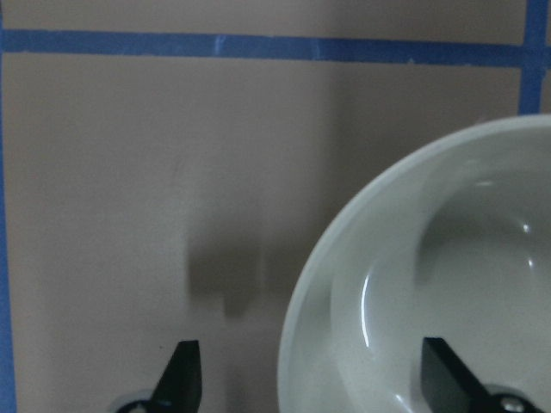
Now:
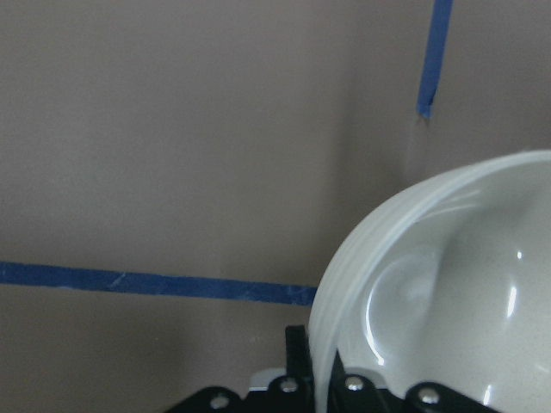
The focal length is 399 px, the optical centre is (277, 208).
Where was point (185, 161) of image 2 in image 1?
out of view
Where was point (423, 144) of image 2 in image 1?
out of view
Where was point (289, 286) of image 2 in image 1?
out of view
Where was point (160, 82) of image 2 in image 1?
out of view
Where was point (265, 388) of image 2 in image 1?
on the gripper
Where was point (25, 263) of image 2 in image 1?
out of view
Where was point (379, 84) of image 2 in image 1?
out of view
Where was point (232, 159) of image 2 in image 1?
out of view
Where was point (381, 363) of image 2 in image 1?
out of view
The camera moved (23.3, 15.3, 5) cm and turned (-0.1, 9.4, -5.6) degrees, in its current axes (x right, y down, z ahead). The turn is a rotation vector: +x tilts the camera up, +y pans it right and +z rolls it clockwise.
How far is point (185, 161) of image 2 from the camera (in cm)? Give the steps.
Match in image 1: out of view, so can't triangulate
Depth ≈ 18.4 cm
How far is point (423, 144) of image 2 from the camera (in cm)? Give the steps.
Match in image 1: out of view, so can't triangulate
Depth ≈ 20.3 cm
